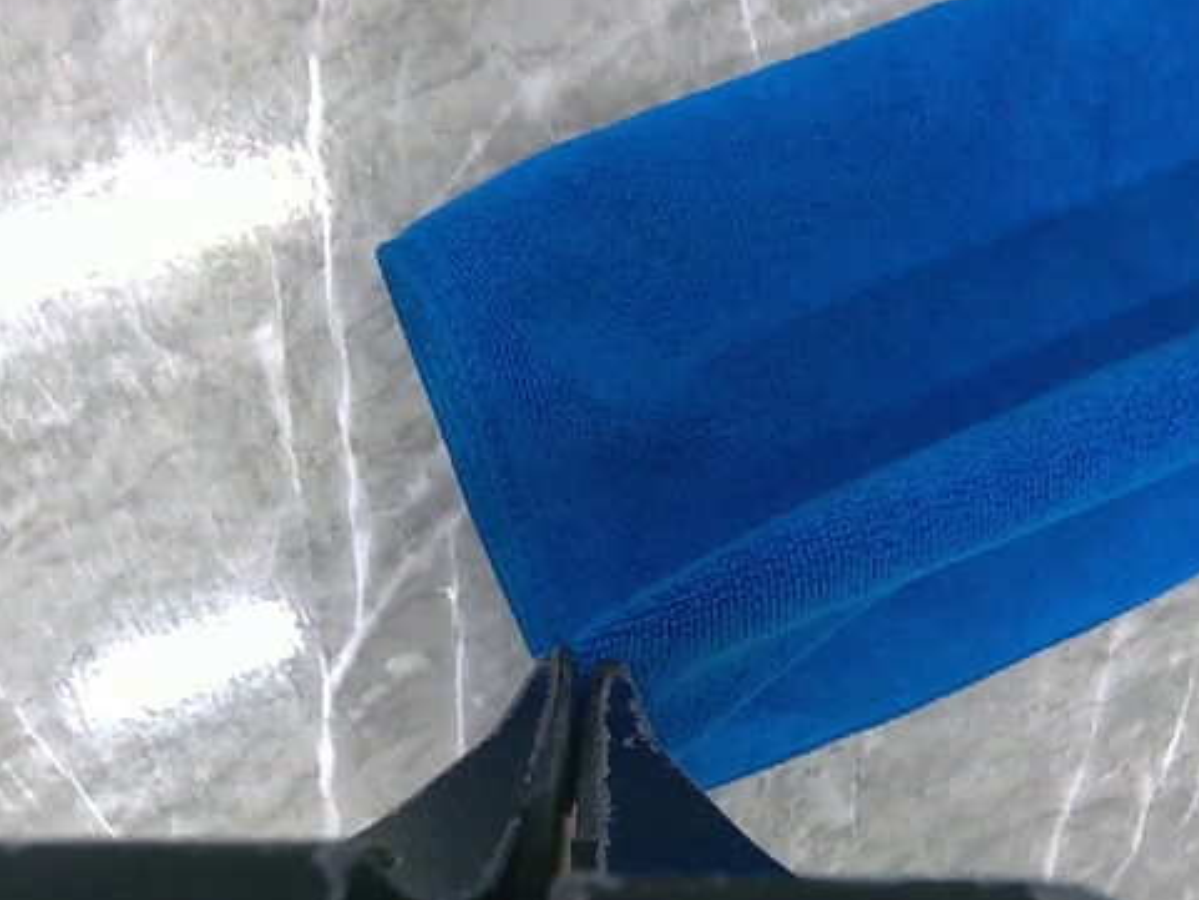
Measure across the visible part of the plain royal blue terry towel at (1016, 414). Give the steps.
Physical span ≈ 15.4 cm
Edge pixels: (871, 34), (1097, 623)
Span in pixels = √((1097 − 871)² + (623 − 34)²) = 631 px
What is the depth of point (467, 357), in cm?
19.5
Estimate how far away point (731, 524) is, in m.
0.219
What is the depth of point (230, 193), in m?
0.182
